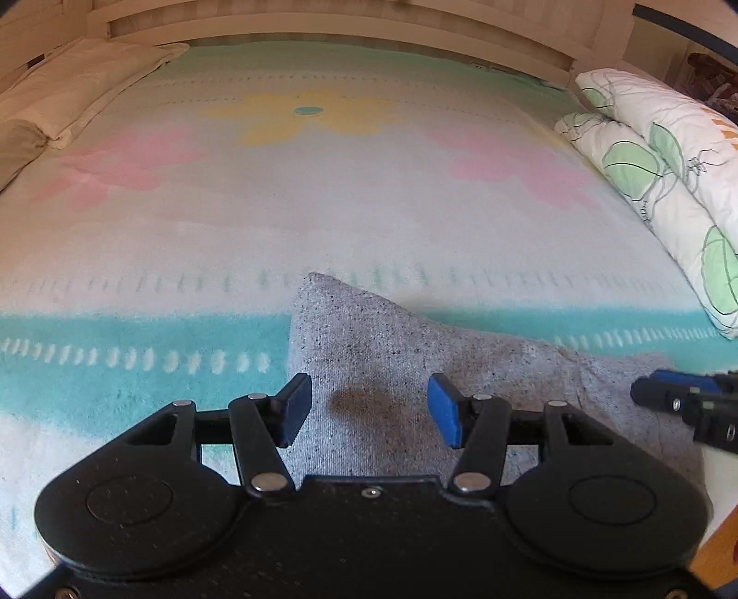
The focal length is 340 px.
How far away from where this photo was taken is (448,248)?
350mm

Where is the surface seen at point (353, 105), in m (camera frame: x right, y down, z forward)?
(-0.042, -0.367, 0.591)

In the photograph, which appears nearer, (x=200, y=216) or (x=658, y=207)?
(x=200, y=216)

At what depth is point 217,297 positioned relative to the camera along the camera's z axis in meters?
0.269

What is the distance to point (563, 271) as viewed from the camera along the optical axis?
13.97 inches

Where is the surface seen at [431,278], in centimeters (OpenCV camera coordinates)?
(5.0, -2.0, 31.8)

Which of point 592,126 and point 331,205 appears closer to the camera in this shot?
point 331,205

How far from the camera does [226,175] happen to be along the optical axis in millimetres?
387

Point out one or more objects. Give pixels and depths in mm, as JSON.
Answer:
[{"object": "bed", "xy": [351, 207], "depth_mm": 373}]

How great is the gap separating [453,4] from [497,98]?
463 millimetres

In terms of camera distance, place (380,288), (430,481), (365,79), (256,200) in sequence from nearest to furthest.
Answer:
(430,481)
(380,288)
(256,200)
(365,79)

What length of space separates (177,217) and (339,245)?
0.181m

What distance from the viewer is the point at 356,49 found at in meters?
0.936

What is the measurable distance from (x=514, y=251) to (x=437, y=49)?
108.0cm

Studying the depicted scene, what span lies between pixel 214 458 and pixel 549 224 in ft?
1.463

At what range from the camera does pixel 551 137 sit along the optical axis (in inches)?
26.57

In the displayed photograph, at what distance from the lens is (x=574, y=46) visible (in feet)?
3.082

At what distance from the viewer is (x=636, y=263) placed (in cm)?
39.8
